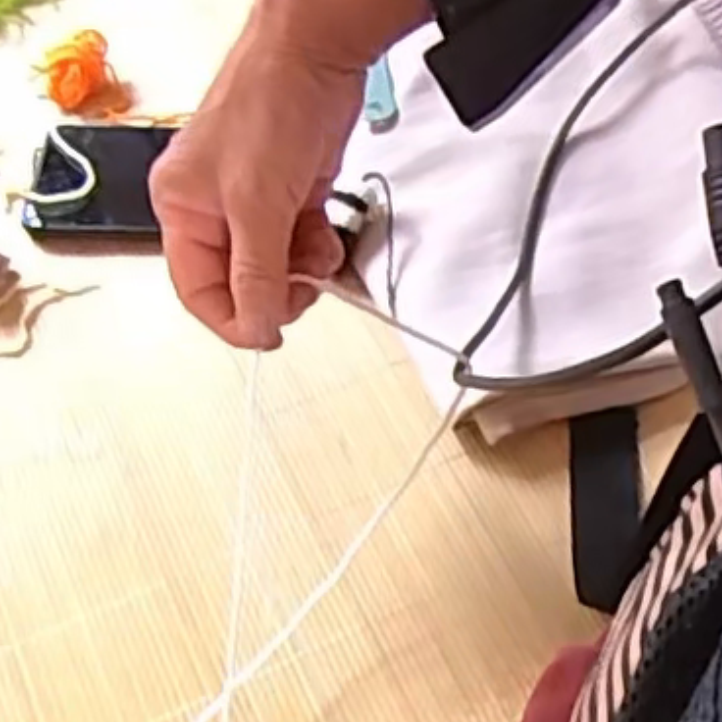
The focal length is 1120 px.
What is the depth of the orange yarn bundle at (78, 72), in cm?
65.3
